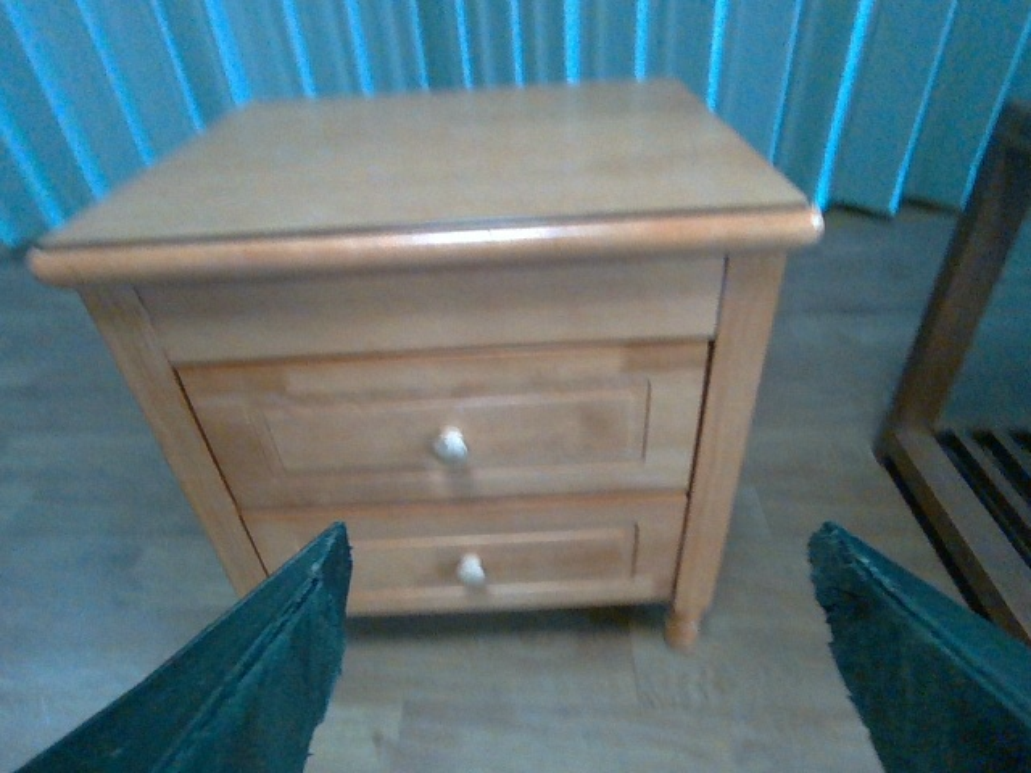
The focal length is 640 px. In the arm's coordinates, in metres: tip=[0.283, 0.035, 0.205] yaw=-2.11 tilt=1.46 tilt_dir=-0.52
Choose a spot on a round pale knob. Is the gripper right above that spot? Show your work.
Round pale knob: at (451, 446)
Spot straight below the gripper: below the picture
Gap right in the picture ≈ -0.080 m
Gap up in the picture ≈ 0.286 m
Picture right, in the arm's axes = (cos(yaw), sin(yaw)) = (cos(-2.11), sin(-2.11)) = (-0.513, -0.858)
Picture up, in the arm's axes = (-sin(yaw), cos(yaw)) = (0.858, -0.513)
Move = gap right * picture right + gap up * picture up = -0.080 * (-0.513, -0.858) + 0.286 * (0.858, -0.513) = (0.286, -0.078) m
Goal = tip + move = (0.283, 0.035) + (0.286, -0.078) = (0.569, -0.043) m
Distance to move = sqrt(0.286^2 + (-0.078)^2) = 0.296 m
Lined up (within 0.02 m)? 0.296 >= 0.02, so no
